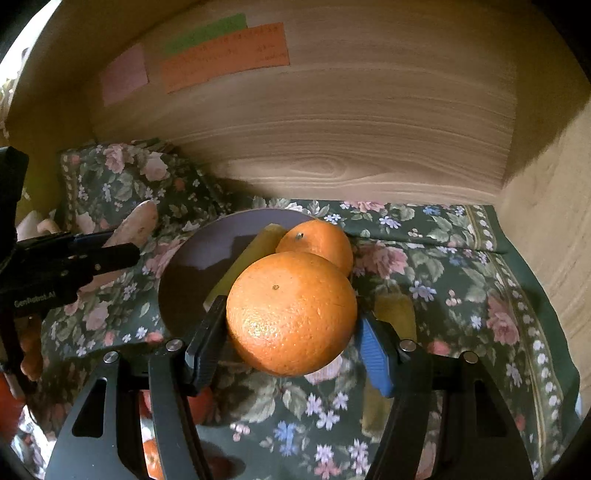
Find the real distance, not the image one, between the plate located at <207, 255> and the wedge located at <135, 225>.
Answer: Roughly 107 mm.
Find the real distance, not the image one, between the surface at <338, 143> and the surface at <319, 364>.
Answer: Roughly 271 mm.
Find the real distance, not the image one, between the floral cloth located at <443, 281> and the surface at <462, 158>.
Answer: Roughly 177 mm.
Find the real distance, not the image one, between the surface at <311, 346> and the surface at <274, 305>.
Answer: Roughly 21 mm.
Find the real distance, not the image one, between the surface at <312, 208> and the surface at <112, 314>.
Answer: Roughly 301 mm.
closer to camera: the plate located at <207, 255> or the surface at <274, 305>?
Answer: The surface at <274, 305> is closest.
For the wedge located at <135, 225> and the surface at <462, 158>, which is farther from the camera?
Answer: The surface at <462, 158> sits farther back.
